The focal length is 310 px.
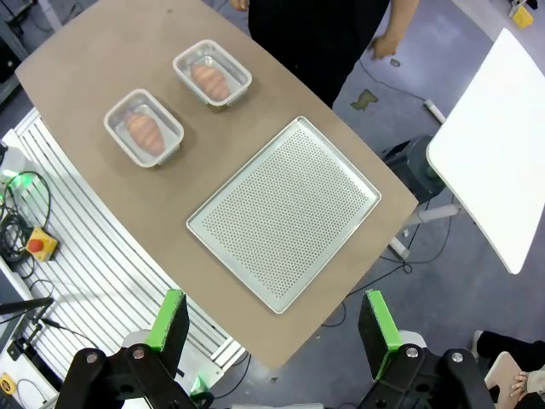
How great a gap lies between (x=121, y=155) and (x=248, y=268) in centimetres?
42.0

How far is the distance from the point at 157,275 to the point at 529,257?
8.726ft

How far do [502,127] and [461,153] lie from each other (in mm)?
317

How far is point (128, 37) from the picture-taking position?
74.5cm

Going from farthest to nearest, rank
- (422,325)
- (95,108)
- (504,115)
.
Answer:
(422,325) > (504,115) > (95,108)

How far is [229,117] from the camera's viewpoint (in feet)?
2.482

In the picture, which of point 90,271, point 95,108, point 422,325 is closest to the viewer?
point 95,108

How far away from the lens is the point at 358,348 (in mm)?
1606

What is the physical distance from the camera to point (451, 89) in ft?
6.594

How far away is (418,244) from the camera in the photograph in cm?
173.1

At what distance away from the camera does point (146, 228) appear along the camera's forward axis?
681mm

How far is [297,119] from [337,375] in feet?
4.732

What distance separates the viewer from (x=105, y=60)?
0.726 m

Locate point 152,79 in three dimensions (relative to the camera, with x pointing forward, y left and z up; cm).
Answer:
(73.9, 32.5, 35.4)

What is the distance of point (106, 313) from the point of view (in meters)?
0.754

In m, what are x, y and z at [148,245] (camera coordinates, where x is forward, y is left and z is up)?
(0.676, 0.290, -0.081)

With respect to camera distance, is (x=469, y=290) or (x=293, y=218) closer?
(x=293, y=218)

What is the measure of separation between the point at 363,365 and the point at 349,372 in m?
0.091

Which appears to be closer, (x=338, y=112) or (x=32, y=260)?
(x=32, y=260)

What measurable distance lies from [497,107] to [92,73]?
1424mm

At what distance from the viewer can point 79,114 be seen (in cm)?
69.3

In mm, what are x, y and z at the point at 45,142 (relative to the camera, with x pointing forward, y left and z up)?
(785, 731, 219)
